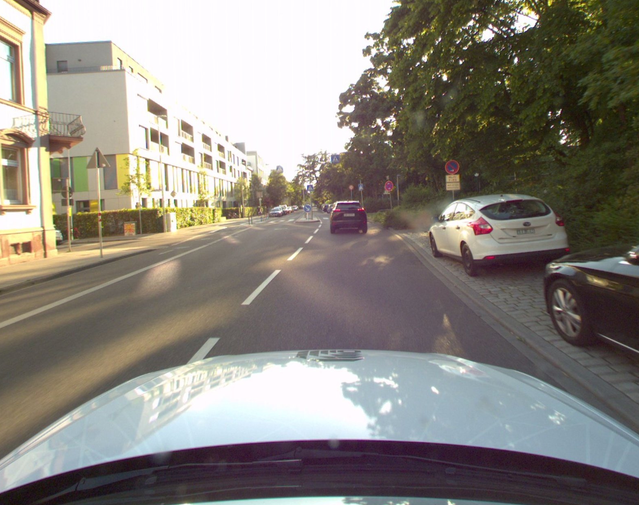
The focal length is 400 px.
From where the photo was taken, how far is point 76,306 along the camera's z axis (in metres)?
6.93

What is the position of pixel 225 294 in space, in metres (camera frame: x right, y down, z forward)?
(-1.56, 0.68, 6.80)

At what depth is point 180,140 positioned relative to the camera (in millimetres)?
46369

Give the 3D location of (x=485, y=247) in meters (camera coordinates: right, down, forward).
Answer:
(2.93, -0.11, 7.01)

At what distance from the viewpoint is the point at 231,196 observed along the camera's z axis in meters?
74.5

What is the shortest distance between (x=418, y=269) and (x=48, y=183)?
14.4 m

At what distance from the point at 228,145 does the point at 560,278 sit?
7584cm

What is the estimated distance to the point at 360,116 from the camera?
858 inches

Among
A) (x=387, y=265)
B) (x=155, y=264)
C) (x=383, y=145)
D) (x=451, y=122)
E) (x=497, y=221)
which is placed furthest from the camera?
(x=383, y=145)

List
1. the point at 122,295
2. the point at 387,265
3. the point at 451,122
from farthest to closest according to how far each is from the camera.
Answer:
1. the point at 451,122
2. the point at 387,265
3. the point at 122,295

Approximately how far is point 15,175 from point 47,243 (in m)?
2.67

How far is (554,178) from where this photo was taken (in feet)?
29.6

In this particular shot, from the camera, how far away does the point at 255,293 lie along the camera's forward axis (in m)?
6.83

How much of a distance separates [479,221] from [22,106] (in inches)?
617

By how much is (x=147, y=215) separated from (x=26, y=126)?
1567 centimetres

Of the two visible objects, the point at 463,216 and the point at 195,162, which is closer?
the point at 463,216

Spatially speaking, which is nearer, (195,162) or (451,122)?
(451,122)

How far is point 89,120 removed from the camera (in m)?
32.8

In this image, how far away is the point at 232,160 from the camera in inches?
3021

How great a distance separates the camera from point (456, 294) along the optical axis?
6.39m

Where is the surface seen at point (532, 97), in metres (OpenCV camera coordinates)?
(5.99, -4.29, 10.57)

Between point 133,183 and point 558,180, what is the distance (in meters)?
29.1

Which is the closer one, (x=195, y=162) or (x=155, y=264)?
(x=155, y=264)
